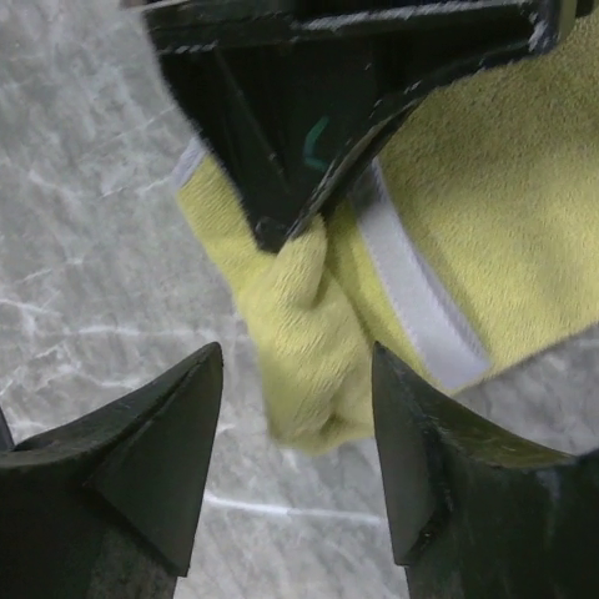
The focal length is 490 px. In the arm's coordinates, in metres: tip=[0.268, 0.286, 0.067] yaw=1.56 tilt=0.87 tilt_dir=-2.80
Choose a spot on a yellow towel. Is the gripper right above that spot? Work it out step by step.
Yellow towel: at (544, 175)
Going straight down, the gripper lands at: (315, 348)
Error right in the image ~ 0.069 m
Error up in the image ~ 0.058 m
Image right, in the arm's axes = (cos(yaw), sin(yaw)) = (cos(1.56), sin(1.56)) = (0.011, 1.000)
Image up, in the arm's axes = (-sin(yaw), cos(yaw)) = (-1.000, 0.011)
Move = error right * image right + error up * image up = 0.069 * (0.011, 1.000) + 0.058 * (-1.000, 0.011) = (-0.057, 0.070) m
Goal = tip + move = (0.268, 0.286) + (-0.057, 0.070) = (0.211, 0.356) m
Distance to move = sqrt((-0.057)**2 + 0.070**2) = 0.090 m
Lined up (within 0.02 m)? 0.090 >= 0.02, so no
